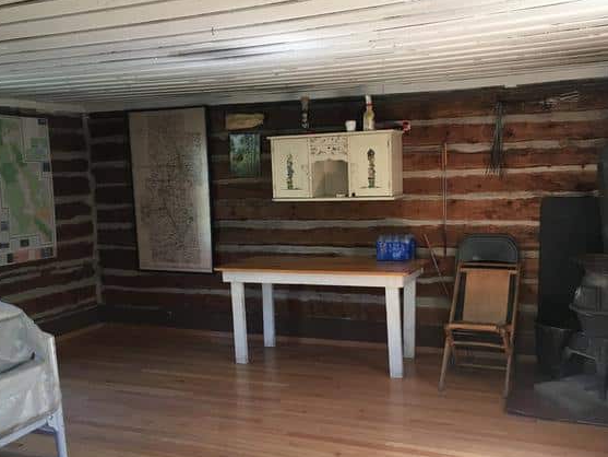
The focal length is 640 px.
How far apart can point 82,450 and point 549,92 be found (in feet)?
14.0

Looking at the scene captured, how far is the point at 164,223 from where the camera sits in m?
6.56

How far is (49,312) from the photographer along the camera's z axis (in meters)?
6.40

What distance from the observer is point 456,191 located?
18.0 ft

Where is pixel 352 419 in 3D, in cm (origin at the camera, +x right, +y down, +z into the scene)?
(32, 126, 422)

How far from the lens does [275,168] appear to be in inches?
224

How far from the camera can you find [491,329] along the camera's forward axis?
15.1ft

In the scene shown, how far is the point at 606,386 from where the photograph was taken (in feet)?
14.0

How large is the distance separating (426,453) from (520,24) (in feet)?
7.86

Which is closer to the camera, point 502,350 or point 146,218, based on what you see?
point 502,350

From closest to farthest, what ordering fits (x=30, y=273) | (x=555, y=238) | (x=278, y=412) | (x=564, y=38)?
(x=564, y=38) < (x=278, y=412) < (x=555, y=238) < (x=30, y=273)

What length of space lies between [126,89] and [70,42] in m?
1.95

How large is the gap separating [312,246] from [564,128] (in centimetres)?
240

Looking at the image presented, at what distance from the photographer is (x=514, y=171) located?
528 cm

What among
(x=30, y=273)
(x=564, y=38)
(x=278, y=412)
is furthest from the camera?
(x=30, y=273)

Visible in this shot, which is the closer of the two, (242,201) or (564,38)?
(564,38)

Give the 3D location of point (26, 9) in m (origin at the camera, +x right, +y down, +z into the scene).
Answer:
(-1.18, -0.93, 2.79)

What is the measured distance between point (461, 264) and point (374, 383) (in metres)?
1.20

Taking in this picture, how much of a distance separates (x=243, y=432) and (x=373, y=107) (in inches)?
119

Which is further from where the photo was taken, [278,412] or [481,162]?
[481,162]

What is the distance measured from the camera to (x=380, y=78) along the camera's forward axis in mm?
5118

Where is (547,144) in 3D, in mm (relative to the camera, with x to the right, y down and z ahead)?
(1956, -670, 5164)

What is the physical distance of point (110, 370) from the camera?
5474mm
